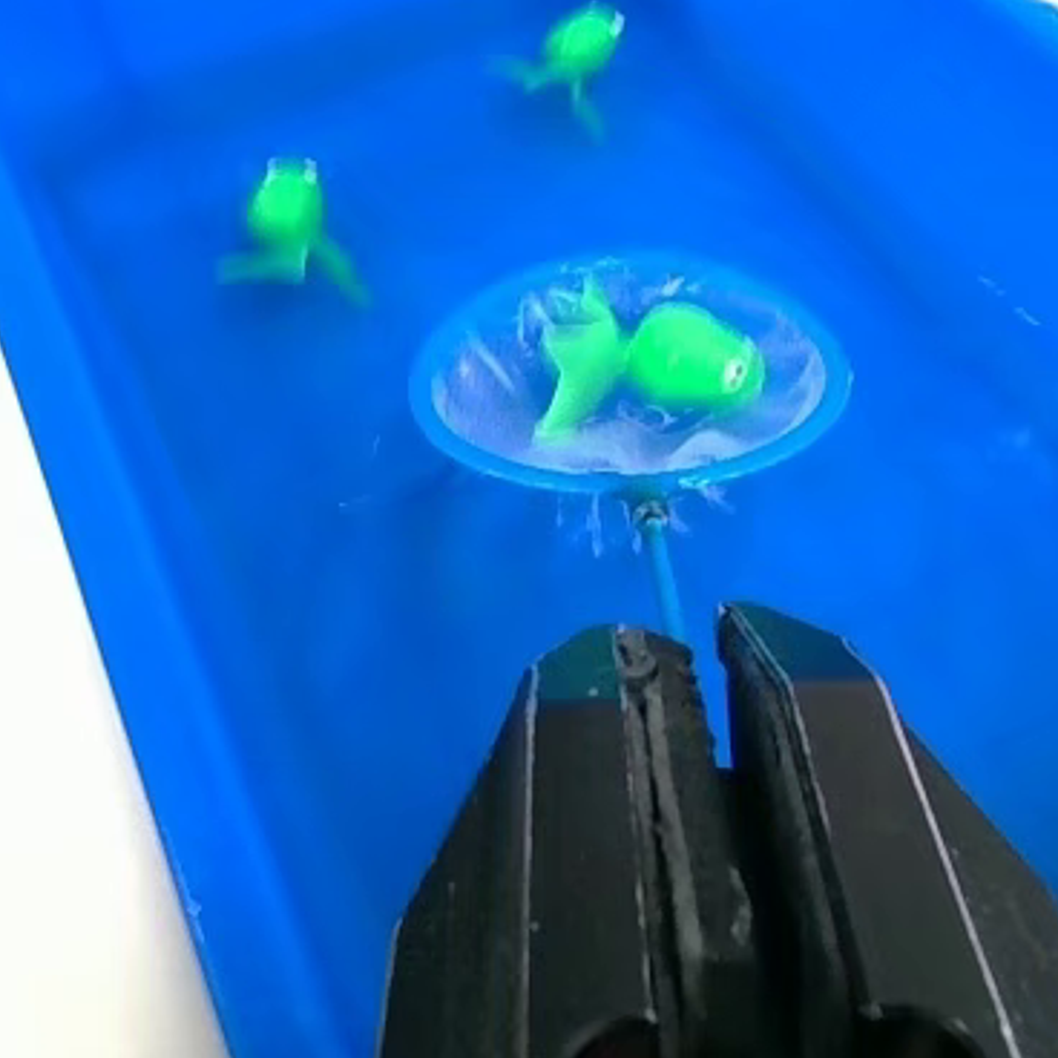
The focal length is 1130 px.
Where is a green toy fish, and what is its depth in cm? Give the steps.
Position in the image: (286, 202)
Edges: (293, 280), (313, 164)
Span in the image = sqrt((313 - 293)^2 + (280 - 164)^2) = 118 px
Physical span: about 2.8 cm
Depth = focal length * physical span / span in the image = 1130 * 2.8 / 118 = 26.8 cm
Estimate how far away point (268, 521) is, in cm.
22.6
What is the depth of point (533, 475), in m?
0.201
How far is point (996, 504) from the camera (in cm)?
22.3
